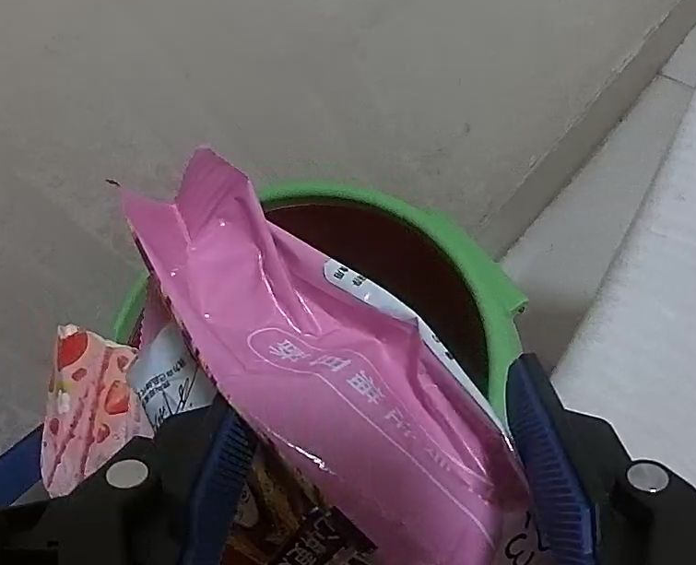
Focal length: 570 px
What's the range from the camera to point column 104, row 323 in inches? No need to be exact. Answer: 18 inches
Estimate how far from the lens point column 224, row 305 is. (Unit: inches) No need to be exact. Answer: 5 inches
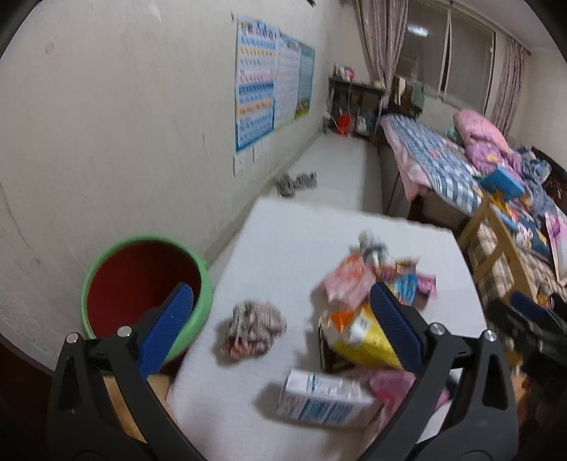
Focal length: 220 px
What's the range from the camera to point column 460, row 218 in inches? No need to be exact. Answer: 26 inches
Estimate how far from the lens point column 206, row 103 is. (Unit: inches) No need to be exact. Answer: 23 inches
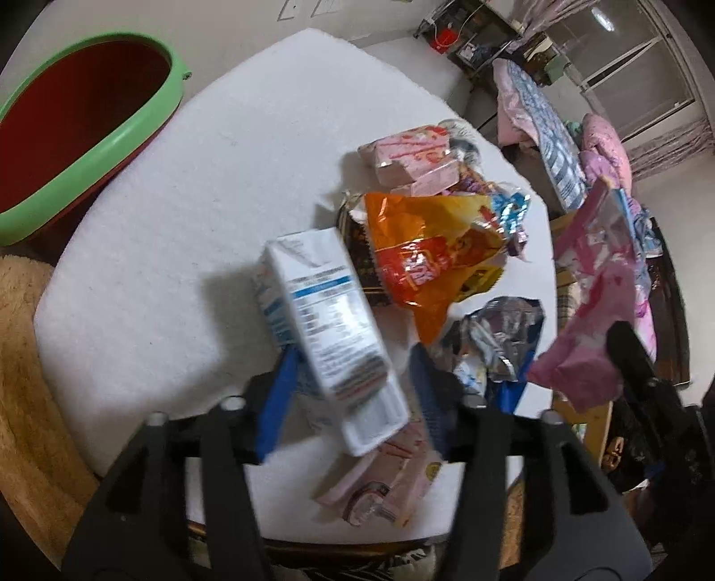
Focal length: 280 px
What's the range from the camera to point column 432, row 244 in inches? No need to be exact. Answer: 7 inches
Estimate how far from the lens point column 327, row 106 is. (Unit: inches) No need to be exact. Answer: 9 inches
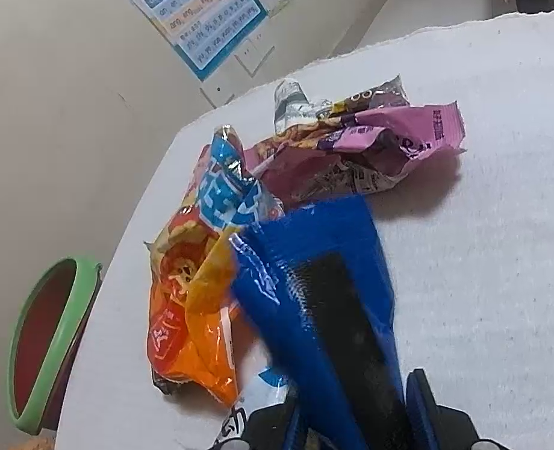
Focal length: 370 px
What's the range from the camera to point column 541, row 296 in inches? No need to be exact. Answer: 5 inches
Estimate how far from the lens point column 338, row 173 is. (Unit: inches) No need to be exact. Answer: 9 inches
